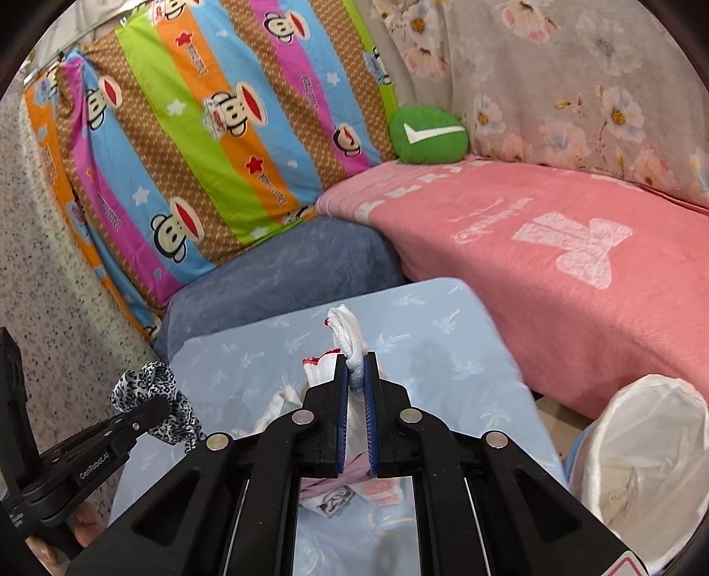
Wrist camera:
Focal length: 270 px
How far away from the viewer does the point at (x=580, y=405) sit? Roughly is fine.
About 33 centimeters.

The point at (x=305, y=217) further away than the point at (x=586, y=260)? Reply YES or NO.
YES

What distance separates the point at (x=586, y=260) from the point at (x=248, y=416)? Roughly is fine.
Around 60 centimeters.

